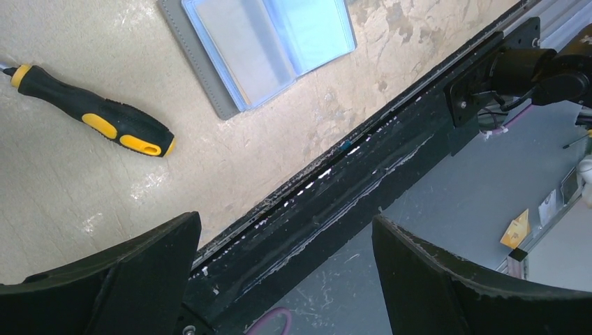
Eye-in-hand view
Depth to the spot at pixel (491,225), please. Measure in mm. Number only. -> 593
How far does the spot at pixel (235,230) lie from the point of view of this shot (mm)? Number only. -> 321
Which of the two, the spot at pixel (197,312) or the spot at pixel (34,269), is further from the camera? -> spot at pixel (197,312)
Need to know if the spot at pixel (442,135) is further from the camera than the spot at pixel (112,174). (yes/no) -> yes
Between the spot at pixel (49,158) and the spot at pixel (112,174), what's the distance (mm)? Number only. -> 42
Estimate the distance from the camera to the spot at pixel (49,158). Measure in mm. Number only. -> 221
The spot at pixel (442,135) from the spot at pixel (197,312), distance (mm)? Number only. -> 390
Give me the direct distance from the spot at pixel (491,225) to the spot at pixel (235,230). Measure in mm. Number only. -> 528
